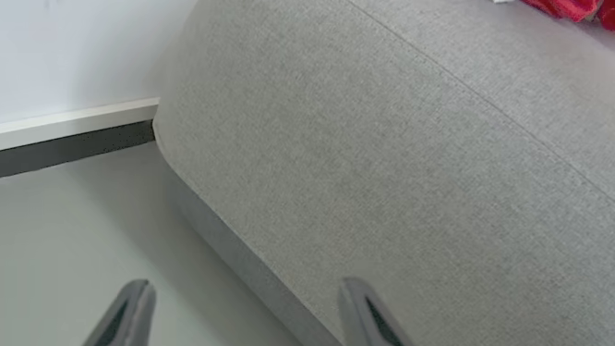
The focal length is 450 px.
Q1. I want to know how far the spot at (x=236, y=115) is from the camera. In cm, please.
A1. roughly 40.6 cm

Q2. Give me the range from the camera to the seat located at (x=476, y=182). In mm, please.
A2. roughly 319 mm

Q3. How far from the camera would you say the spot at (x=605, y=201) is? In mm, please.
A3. roughly 305 mm

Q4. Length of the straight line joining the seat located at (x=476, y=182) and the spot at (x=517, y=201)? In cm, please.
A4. roughly 2.7 cm

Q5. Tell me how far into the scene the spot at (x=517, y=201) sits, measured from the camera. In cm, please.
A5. roughly 31.1 cm

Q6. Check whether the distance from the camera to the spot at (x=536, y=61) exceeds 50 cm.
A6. no

